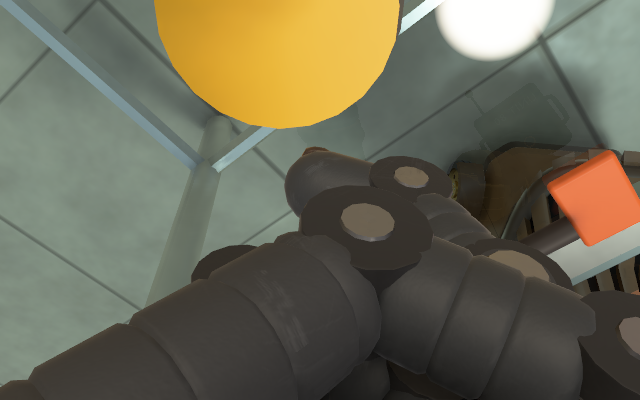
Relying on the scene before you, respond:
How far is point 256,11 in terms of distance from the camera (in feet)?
0.688

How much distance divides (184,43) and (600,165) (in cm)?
23.4

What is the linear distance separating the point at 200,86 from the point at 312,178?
12.9cm

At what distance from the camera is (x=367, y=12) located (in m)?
0.211

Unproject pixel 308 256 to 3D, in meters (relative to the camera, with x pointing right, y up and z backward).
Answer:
(-0.001, -0.007, -0.059)

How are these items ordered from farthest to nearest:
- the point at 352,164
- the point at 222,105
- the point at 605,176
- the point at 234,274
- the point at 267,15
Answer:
the point at 605,176, the point at 222,105, the point at 267,15, the point at 352,164, the point at 234,274

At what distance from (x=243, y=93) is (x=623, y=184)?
226mm

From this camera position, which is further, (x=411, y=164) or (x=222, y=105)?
(x=222, y=105)

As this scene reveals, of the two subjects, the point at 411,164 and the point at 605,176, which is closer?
the point at 411,164

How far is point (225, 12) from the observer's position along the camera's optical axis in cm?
21.0

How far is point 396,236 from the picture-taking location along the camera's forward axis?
0.214ft

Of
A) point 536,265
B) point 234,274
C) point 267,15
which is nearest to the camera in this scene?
point 234,274

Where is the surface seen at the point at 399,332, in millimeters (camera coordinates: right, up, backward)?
(9, -16, -61)

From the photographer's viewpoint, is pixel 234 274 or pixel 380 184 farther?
pixel 380 184

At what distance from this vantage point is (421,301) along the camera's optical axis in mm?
60

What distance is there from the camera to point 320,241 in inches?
2.45

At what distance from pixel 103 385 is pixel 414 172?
0.088m

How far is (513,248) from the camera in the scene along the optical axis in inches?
3.92

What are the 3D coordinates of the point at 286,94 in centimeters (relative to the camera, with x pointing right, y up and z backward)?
(-1.5, 4.7, -23.1)

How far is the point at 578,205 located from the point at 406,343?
28.7 cm

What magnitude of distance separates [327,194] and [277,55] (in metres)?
0.163

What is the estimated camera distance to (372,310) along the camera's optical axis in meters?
0.060

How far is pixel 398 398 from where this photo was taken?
76 mm
